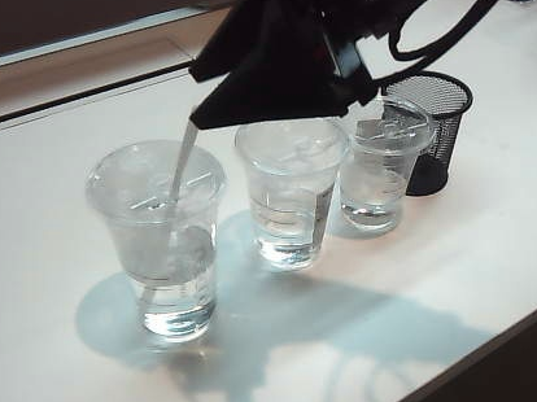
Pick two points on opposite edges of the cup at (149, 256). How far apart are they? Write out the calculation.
True size ≈ 15.4 cm
Endpoints: (144, 325), (158, 140)
Size in pixels = √((158 - 144)² + (325 - 140)²) = 186 px
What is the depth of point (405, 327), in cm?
51.6
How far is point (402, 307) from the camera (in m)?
0.53
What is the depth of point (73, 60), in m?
0.83
